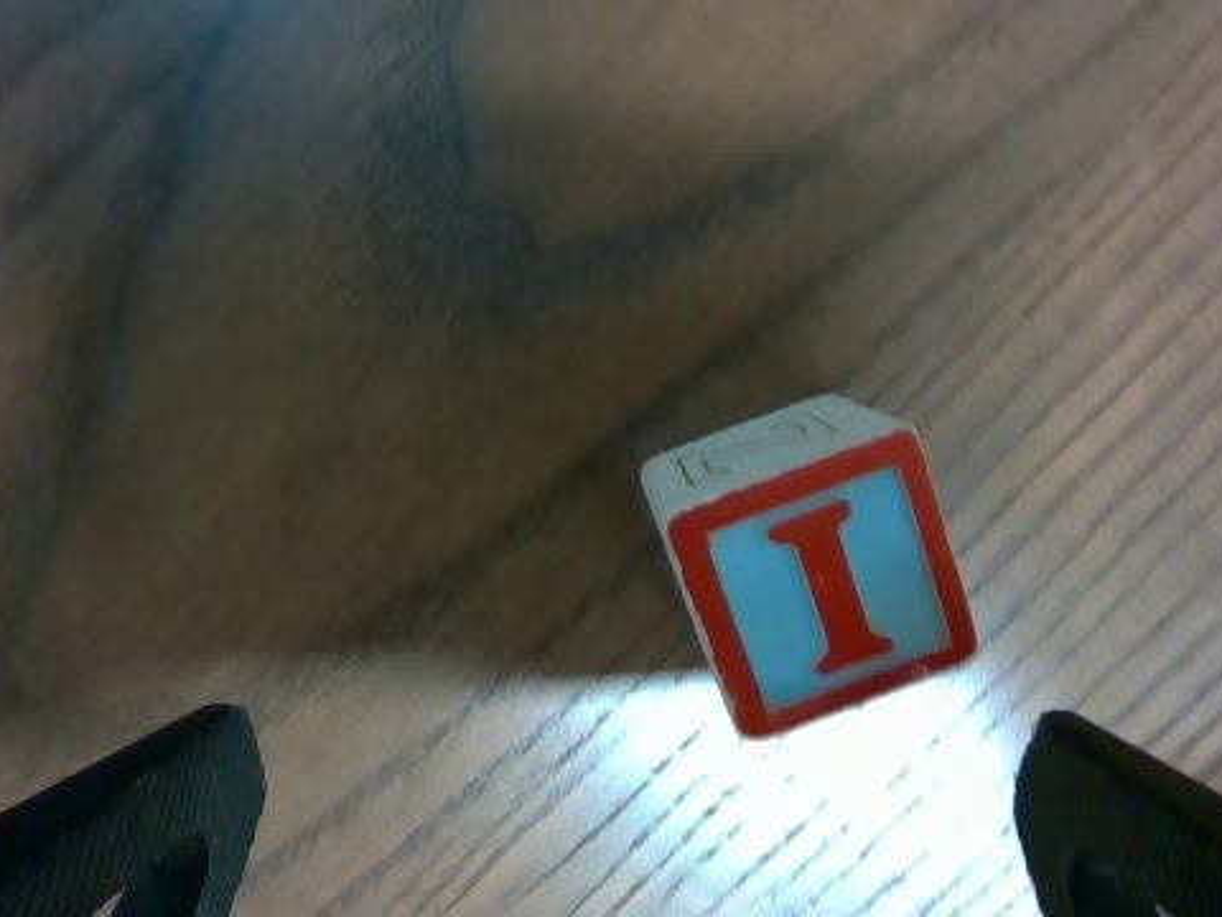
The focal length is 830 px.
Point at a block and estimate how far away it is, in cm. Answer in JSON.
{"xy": [793, 500], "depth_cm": 8.8}
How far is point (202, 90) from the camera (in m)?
0.104
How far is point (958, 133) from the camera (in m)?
0.112
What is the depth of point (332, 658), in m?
0.119
